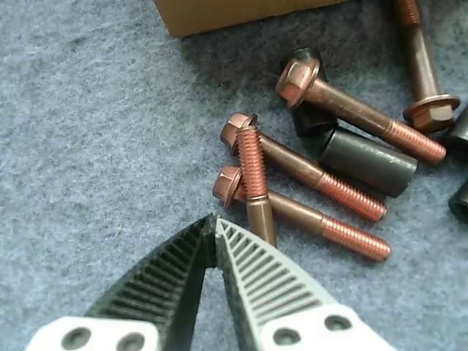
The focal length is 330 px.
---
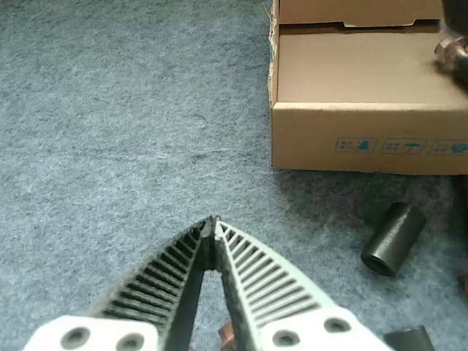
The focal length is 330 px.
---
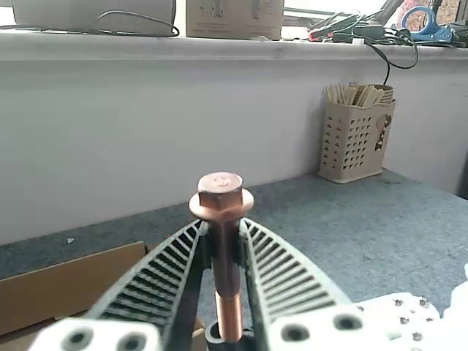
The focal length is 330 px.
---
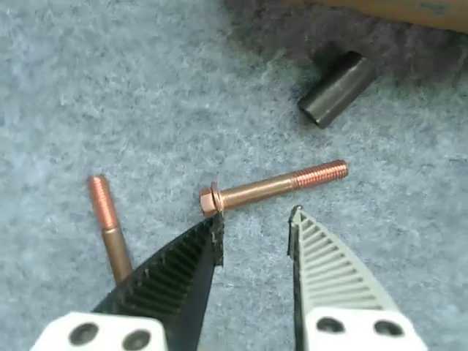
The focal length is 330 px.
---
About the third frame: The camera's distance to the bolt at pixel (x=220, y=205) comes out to 4.3 inches.
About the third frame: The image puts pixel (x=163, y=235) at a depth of 18.9 inches.
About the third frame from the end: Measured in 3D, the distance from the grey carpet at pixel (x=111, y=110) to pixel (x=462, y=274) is 9.4 inches.
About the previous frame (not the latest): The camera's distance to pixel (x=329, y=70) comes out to 25.5 inches.
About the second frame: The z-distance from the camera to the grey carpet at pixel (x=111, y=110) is 9.7 inches.
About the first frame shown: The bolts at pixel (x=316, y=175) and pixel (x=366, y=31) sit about 3.0 inches from each other.
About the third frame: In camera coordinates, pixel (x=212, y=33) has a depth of 21.2 inches.
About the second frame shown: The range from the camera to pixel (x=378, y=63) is 9.2 inches.
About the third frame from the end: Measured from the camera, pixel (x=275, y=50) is 7.0 inches away.
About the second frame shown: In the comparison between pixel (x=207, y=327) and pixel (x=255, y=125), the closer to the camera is pixel (x=207, y=327).
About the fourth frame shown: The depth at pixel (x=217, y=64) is 6.3 inches.
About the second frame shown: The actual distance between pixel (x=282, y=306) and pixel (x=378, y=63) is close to 8.1 inches.
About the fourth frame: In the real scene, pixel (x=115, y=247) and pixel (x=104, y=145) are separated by 2.0 inches, point to point.
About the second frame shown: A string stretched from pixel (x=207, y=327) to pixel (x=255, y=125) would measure 5.0 inches.
